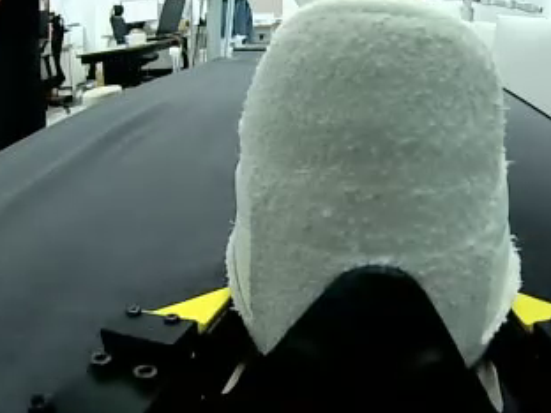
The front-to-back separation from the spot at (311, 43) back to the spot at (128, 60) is 159.5 centimeters.
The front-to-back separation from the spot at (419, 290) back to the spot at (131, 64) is 159.4 centimeters.
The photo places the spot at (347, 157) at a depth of 6.7 centimeters.
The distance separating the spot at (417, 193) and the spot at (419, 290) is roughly 1.9 centimeters.
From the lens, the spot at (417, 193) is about 6.6 centimeters away.
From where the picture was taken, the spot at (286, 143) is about 7.1 centimeters away.
